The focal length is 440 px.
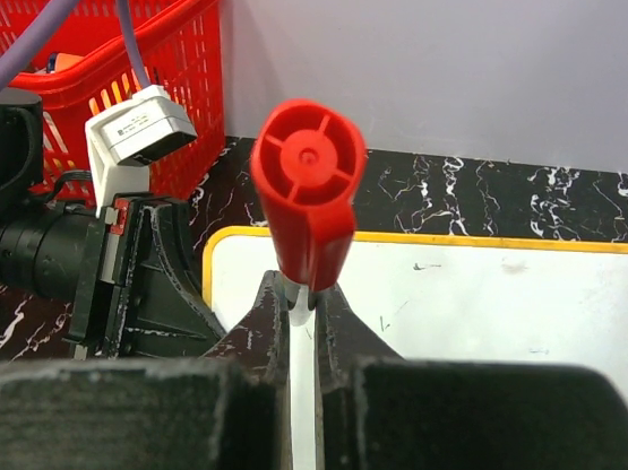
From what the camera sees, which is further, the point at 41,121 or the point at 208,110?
the point at 208,110

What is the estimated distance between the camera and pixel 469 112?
58.7 centimetres

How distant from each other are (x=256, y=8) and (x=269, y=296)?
0.531 metres

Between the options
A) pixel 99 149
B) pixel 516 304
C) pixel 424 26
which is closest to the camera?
pixel 99 149

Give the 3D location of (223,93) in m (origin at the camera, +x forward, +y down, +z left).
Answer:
(0.650, -0.210, 0.134)

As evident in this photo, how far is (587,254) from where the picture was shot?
0.262 metres

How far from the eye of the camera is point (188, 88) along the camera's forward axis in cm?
50.9

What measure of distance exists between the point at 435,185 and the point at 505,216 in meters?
0.097

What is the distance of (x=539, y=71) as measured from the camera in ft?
1.744

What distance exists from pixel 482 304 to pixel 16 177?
0.920ft

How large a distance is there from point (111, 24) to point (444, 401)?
2.274 feet

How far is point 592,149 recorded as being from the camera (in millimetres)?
582

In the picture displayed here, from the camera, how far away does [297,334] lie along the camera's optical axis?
0.939 ft

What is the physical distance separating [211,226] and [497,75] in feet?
1.318

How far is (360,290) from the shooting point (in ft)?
0.892

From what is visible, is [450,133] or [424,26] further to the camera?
[450,133]

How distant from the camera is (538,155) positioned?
60.7cm

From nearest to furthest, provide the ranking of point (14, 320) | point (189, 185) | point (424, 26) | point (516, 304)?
point (516, 304), point (14, 320), point (424, 26), point (189, 185)

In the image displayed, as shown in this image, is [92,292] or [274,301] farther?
[92,292]

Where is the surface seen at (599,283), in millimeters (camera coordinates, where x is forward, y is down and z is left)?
(261, 28, -169)

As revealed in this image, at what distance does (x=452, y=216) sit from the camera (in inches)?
21.42

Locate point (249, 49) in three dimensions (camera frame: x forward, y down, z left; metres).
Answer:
(0.593, -0.252, 0.087)

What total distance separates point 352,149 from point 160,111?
0.701 feet
